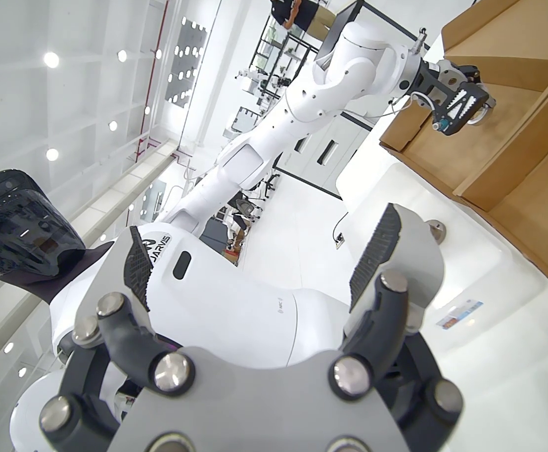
The distance from the camera to the spot at pixel 172,131 exceeds that to the spot at pixel 26,66 by 3.41 m.
The distance from the camera to the spot at pixel 73,8 exceeds that to the spot at pixel 191,318 by 2.98 m.
The distance from the camera to the spot at pixel 306,225 exceeds that to the spot at pixel 362,54 by 2.86 m.
Relative to the camera, the spot at pixel 160,128 sits at a depth of 6.52 m.
A straight line from the spot at pixel 306,225 to the spot at pixel 362,54 would be 2.88 m long.
